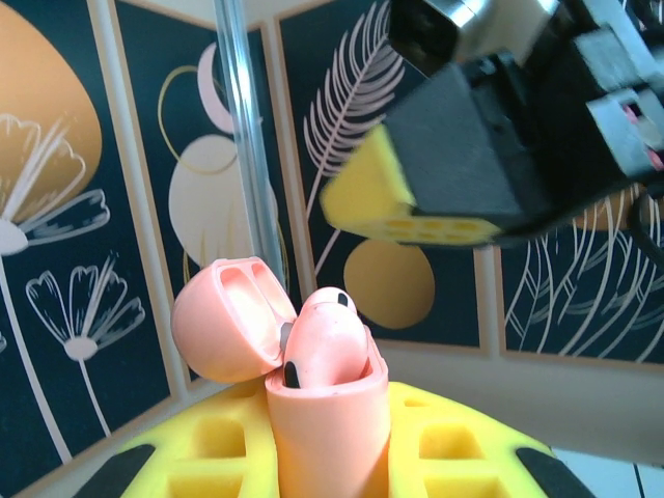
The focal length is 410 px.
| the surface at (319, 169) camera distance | 30.3 inches |
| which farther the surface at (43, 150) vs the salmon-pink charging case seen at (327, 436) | The surface at (43, 150) |
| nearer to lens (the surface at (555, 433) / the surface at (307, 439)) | The surface at (307, 439) |
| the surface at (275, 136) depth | 31.4 inches |
